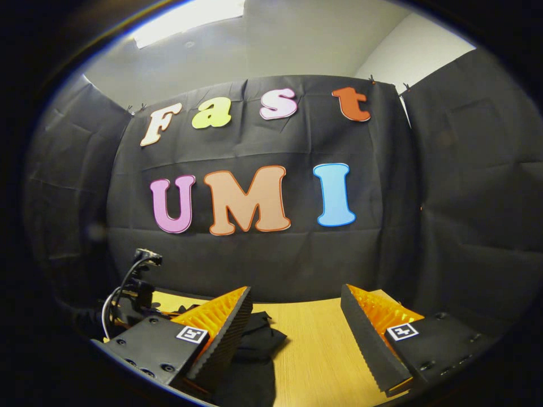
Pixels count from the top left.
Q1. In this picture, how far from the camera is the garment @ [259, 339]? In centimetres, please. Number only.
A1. 39.0

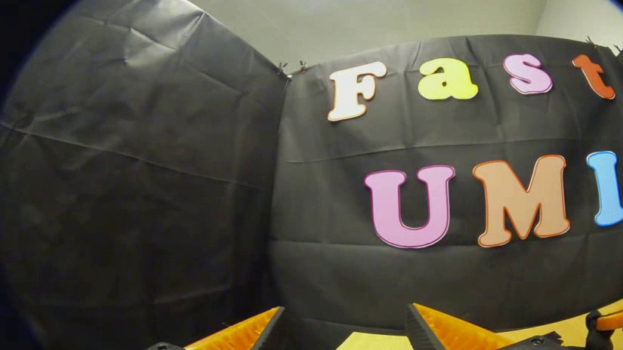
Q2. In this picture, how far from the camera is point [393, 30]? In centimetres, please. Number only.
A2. 181.0

